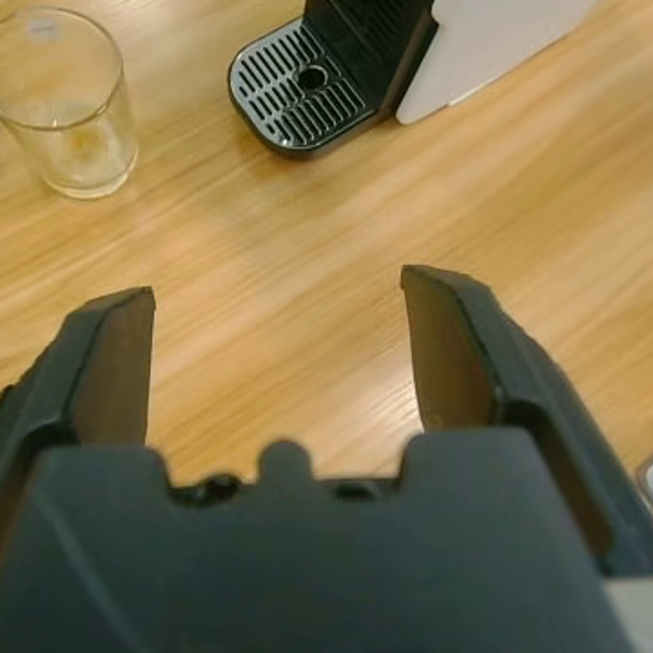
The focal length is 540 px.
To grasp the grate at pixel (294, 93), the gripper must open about 7.0 cm.
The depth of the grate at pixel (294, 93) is 34.8 cm.
